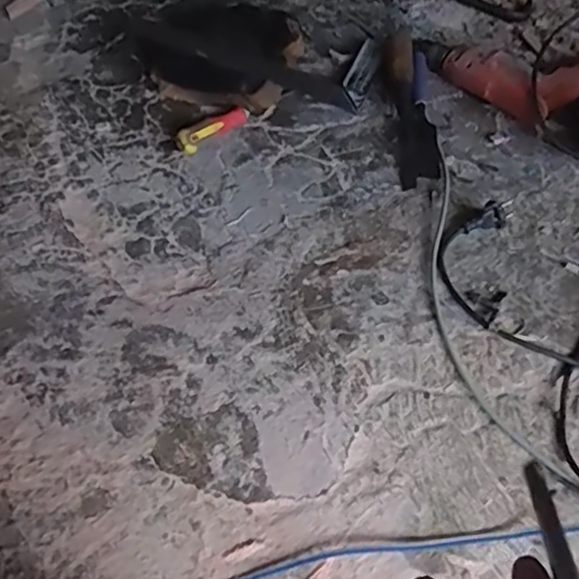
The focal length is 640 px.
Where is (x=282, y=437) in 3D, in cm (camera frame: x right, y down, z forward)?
(-0.6, 13.6, 59.4)

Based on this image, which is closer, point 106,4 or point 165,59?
point 165,59

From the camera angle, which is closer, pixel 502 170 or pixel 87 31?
pixel 502 170

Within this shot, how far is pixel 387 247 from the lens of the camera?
74.7 cm

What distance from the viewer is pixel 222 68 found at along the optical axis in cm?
91.3

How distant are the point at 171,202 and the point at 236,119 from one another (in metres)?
0.158

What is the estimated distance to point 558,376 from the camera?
655mm

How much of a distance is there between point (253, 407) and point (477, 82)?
592 mm

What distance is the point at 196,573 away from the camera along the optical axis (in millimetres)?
523

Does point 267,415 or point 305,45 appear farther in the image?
point 305,45

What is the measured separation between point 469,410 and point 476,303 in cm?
13.1

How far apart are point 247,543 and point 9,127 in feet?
1.992

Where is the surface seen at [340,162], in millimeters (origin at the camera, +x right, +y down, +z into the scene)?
(67, -166, 838)

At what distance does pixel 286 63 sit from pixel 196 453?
23.84 inches

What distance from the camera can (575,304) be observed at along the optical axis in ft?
2.339

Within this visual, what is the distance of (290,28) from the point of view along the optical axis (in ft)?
3.255

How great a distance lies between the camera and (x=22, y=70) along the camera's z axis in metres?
0.929

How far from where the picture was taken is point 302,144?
33.64 inches

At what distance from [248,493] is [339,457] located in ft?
0.292

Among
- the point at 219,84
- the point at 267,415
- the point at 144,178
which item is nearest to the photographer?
the point at 267,415

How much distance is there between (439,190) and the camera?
80.4 centimetres

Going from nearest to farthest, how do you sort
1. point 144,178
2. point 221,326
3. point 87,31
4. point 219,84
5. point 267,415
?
point 267,415
point 221,326
point 144,178
point 219,84
point 87,31

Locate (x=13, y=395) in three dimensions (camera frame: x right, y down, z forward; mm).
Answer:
(-256, 98, 604)
